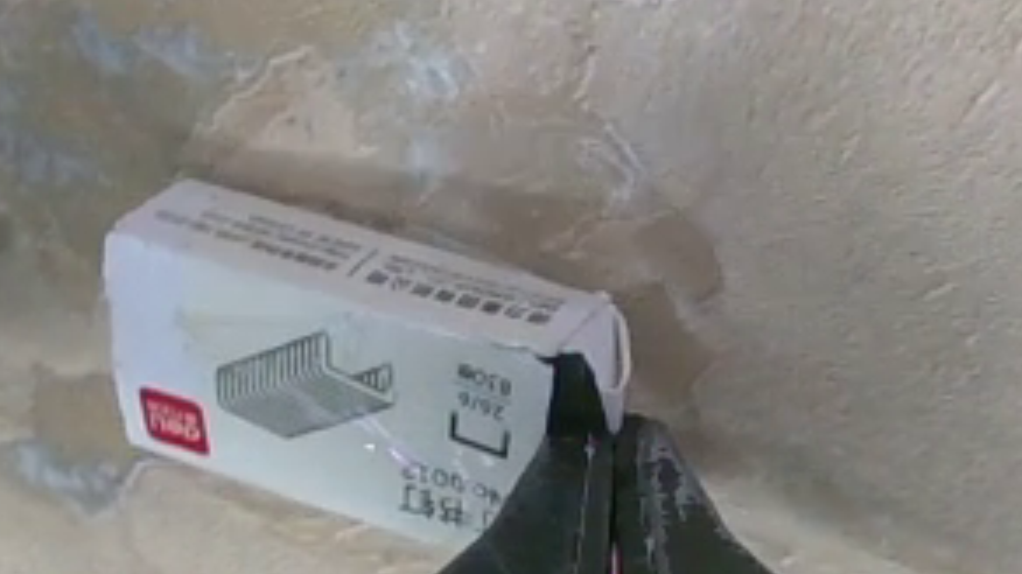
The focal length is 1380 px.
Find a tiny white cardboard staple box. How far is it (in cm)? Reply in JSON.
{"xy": [348, 369], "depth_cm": 14.7}
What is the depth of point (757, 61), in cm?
14.1
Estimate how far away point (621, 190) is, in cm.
15.2
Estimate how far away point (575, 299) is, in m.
0.146
